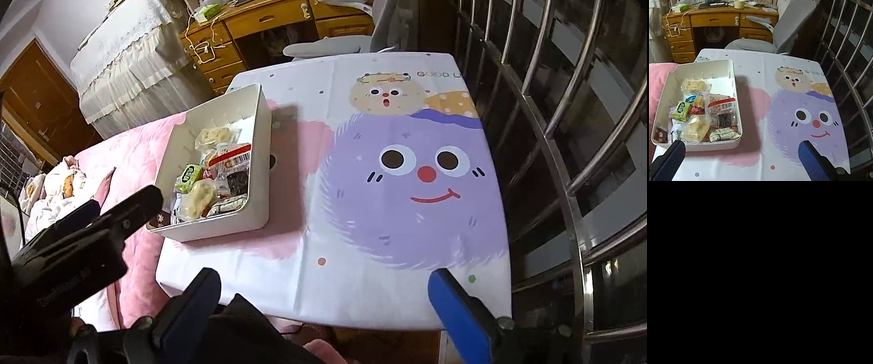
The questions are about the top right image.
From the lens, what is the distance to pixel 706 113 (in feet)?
1.186

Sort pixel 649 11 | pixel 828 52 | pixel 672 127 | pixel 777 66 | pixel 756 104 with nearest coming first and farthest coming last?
1. pixel 672 127
2. pixel 756 104
3. pixel 777 66
4. pixel 828 52
5. pixel 649 11

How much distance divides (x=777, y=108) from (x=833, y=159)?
0.273 m

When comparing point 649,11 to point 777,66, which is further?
point 649,11

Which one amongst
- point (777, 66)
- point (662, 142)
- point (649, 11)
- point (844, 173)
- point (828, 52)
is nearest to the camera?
point (844, 173)

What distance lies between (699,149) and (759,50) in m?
0.577

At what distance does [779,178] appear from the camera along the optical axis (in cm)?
31.3

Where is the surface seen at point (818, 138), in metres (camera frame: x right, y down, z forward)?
(0.202, 0.156, 0.414)

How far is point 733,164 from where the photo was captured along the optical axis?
0.323 m

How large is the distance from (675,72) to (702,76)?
11.5cm

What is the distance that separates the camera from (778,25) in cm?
98.4

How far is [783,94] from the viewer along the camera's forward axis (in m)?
0.518

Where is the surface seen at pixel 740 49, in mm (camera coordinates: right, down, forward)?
(-112, -239, 741)

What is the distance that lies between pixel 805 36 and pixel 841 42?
0.374 meters

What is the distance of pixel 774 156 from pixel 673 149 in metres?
0.331

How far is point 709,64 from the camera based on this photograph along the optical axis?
0.477 metres

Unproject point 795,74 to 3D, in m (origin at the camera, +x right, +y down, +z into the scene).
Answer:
(0.163, -0.079, 0.621)

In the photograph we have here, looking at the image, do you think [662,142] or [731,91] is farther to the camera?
[731,91]

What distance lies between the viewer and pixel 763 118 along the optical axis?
435 millimetres

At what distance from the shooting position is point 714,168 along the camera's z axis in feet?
0.998

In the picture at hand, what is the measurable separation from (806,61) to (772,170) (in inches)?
23.05

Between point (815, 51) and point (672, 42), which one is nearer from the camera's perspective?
point (815, 51)

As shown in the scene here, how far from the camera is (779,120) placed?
0.440m
